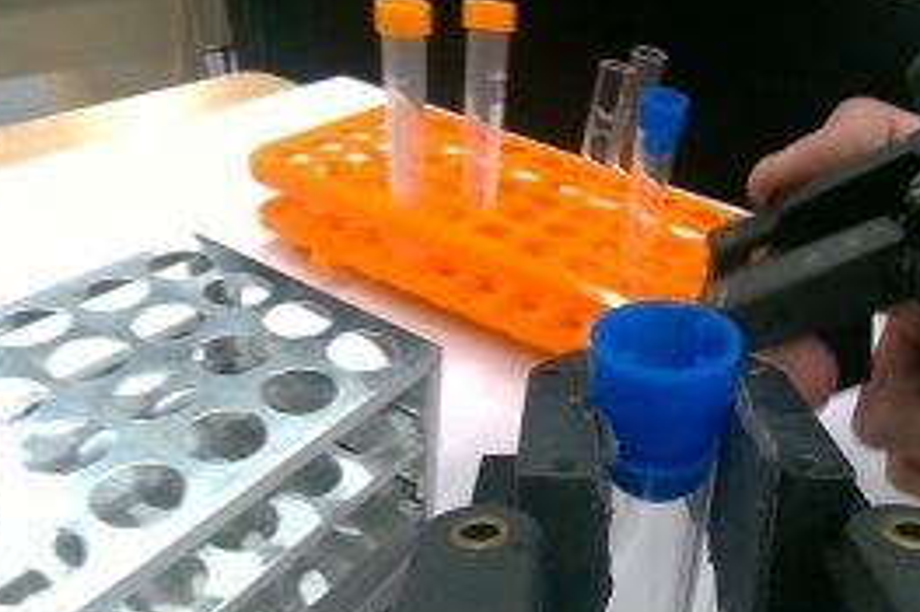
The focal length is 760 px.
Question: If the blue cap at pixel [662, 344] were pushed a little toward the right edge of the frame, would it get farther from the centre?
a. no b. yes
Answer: b

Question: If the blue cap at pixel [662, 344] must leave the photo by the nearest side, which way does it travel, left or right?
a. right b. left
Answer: a

